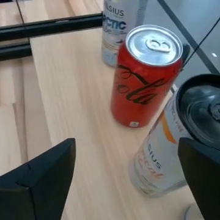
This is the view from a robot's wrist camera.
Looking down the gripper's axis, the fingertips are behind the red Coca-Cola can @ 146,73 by 8.3cm.
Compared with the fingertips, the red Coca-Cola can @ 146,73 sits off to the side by 2.2cm to the right.
